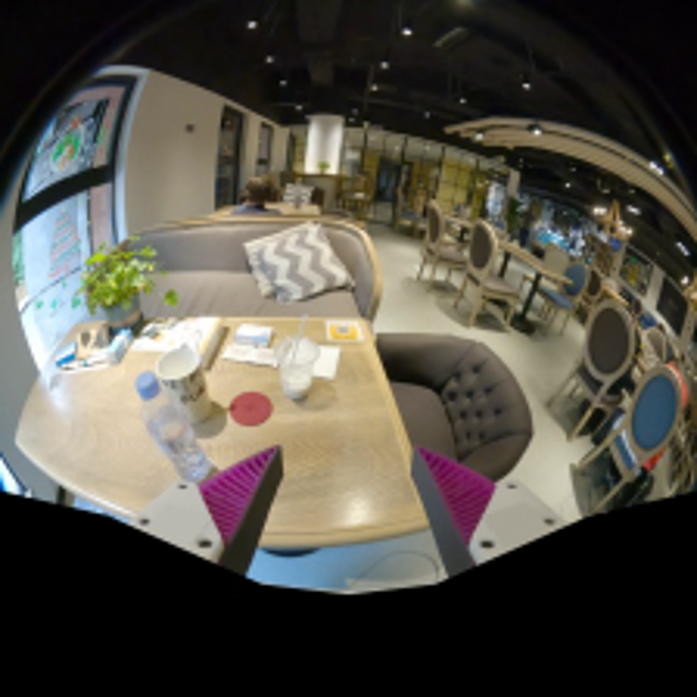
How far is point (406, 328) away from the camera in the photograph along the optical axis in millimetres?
2255

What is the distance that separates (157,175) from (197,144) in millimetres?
900

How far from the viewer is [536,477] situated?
3.685 ft

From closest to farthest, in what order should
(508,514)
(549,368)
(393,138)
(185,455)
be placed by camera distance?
(508,514) → (185,455) → (549,368) → (393,138)

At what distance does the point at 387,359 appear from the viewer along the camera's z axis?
0.976 m

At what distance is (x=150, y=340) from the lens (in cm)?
62.6

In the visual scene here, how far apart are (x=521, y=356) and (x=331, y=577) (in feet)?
7.508

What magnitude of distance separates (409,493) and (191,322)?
0.738 metres

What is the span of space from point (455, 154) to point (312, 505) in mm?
6824

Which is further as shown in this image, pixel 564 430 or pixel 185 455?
pixel 564 430

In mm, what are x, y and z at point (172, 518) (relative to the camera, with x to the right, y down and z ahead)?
(-62, 60, 64)

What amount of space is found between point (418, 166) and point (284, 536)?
657.4cm

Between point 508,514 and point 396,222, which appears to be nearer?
point 508,514

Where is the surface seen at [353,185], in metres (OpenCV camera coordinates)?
(0.060, -3.311, 4.862)

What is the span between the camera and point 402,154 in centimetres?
478.3

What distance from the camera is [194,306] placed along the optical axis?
120.0cm

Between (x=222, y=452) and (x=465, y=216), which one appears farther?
(x=465, y=216)

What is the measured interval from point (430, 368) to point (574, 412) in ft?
5.501

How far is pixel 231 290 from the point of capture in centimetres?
133.1

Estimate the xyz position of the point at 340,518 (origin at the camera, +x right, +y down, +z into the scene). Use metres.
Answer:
(-0.015, 0.266, 0.362)

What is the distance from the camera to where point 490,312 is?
2749mm

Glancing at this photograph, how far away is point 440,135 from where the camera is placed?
4086 millimetres

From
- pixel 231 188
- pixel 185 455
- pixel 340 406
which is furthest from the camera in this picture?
pixel 231 188
